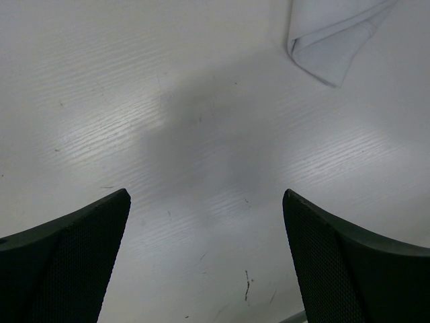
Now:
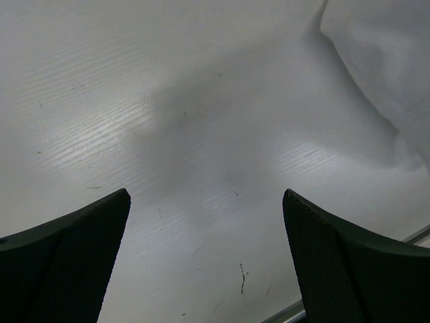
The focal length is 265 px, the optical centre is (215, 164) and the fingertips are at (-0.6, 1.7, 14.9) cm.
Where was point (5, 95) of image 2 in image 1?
[27, 94]
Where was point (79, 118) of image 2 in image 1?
[97, 118]
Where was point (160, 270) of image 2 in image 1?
[167, 272]
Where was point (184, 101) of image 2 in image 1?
[199, 107]
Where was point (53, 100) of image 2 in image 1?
[73, 100]
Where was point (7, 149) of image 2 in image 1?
[27, 145]
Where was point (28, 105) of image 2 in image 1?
[49, 105]
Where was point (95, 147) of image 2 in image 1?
[110, 148]
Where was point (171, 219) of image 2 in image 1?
[180, 222]
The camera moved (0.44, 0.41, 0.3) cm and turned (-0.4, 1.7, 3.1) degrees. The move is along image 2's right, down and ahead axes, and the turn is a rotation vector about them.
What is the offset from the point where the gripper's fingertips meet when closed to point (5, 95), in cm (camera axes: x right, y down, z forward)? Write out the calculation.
Match in image 1: (27, 94)
Lens distortion: small
Corrected for the turn = (27, 94) rotated by (0.4, -1.7, -3.1) degrees = (11, 101)
Shift in x = 11 − 5 = 6 px, too small to triangulate
Depth ≈ 22.7 cm
Right of the camera ≈ -18.3 cm
Down from the camera ≈ -5.9 cm
From the fingertips = (right, down, depth) − fingertips = (-18.3, -5.9, 22.7) − (-0.6, 1.7, 14.9) = (-17.7, -7.6, 7.8) cm
Between the fingers? no
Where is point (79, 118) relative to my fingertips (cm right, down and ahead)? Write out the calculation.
Match in image 1: (97, 118)
Lens distortion: small
Corrected for the turn = (97, 118) rotated by (0.4, -1.7, -3.1) degrees = (85, 122)
Shift in x = 85 − 79 = 6 px, too small to triangulate
Depth ≈ 24.2 cm
Right of the camera = (x − centre x) × depth ÷ focal length = (79 − 215) × 24.2 ÷ 265 = -12.4 cm
Down from the camera = (y − centre y) × depth ÷ focal length = (118 − 164) × 24.2 ÷ 265 = -4.2 cm
From the fingertips = (right, down, depth) − fingertips = (-12.4, -4.2, 24.2) − (-0.6, 1.7, 14.9) = (-11.8, -5.9, 9.3) cm
Between the fingers? no
